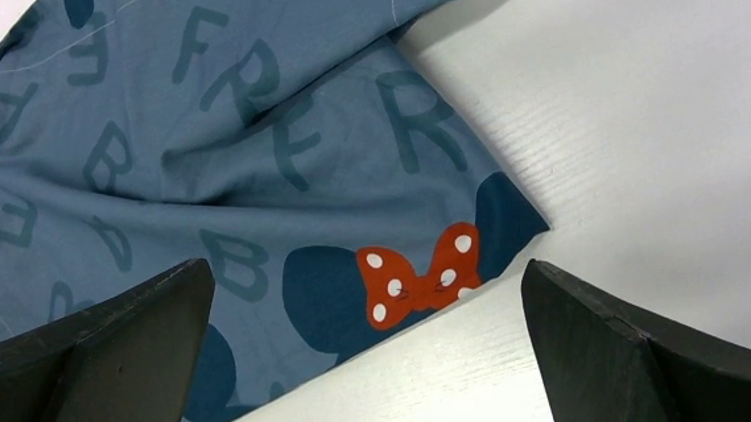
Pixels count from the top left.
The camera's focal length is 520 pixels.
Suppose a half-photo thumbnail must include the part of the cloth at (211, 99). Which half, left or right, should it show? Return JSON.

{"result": "left"}

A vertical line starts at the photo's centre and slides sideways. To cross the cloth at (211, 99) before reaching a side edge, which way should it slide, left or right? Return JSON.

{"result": "left"}

